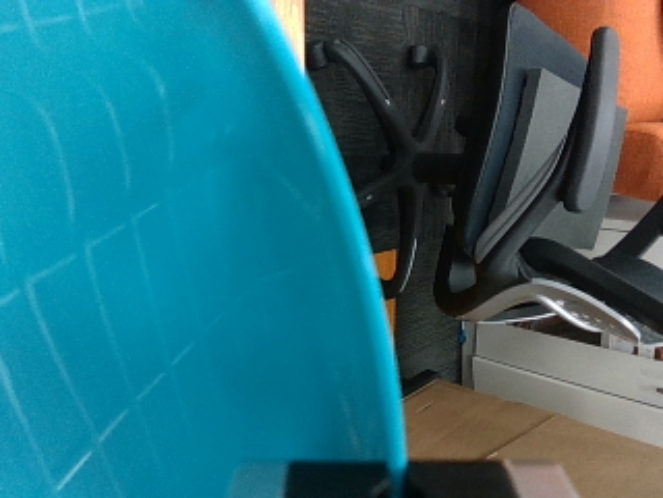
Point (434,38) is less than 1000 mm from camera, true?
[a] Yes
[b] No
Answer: b
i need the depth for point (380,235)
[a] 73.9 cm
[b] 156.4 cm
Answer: b
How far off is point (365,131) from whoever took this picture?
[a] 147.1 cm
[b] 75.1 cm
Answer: a
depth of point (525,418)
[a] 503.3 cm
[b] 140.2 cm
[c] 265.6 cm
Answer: b
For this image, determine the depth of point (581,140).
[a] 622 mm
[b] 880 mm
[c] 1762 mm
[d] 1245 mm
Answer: b
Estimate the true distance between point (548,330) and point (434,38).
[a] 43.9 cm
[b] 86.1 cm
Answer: b
